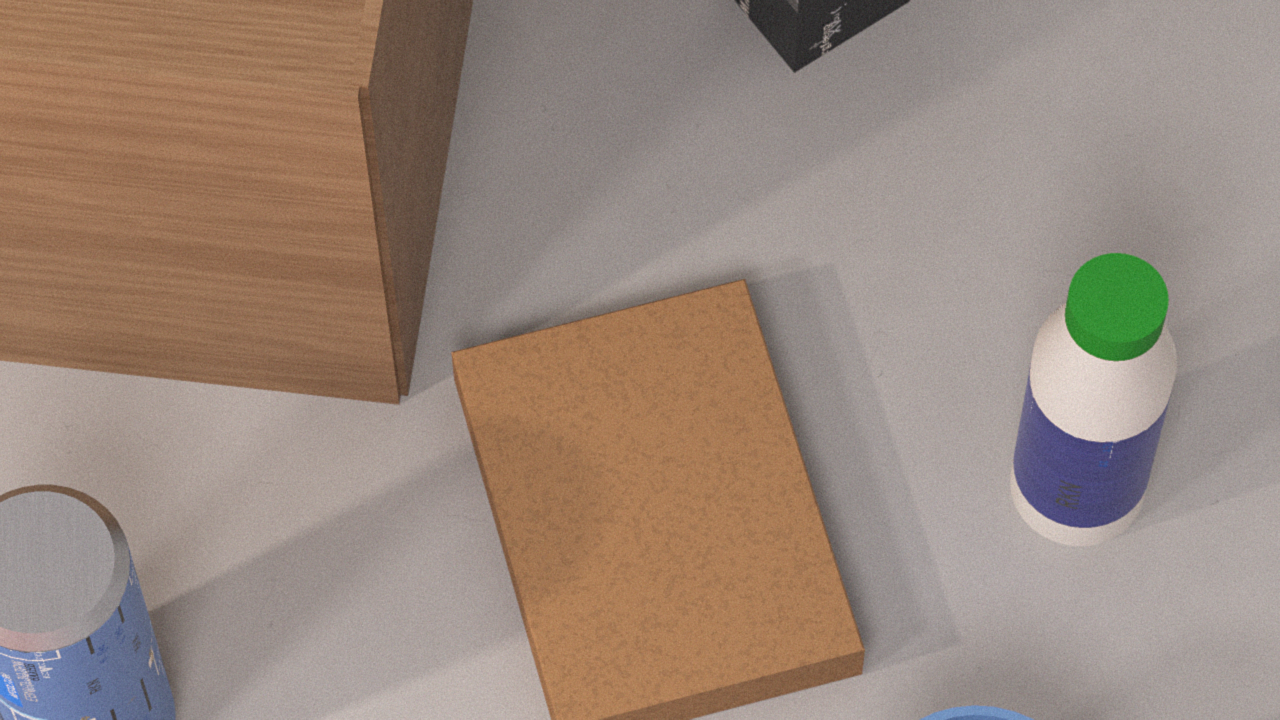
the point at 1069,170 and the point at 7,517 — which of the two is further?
the point at 1069,170

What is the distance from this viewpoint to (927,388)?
137.7cm

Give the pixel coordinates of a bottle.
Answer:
[1095, 403]

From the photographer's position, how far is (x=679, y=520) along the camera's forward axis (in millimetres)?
1332

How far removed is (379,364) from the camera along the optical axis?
134.9 centimetres

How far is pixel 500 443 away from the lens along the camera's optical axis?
1344 millimetres

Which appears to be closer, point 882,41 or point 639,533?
point 639,533

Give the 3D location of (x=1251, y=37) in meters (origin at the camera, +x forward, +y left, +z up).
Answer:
(1.435, -0.212, 0.112)

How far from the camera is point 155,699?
1282mm

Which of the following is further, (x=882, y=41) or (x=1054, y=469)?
(x=882, y=41)

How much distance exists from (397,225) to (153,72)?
0.13 meters

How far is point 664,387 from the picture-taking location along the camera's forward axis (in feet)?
4.44

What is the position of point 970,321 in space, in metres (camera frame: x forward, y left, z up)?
(1.388, -0.111, 0.013)

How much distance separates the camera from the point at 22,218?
1286mm

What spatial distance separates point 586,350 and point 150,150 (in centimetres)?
18.8

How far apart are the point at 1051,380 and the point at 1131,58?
203mm

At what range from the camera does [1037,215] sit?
55.32 inches

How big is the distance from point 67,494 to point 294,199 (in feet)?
0.38
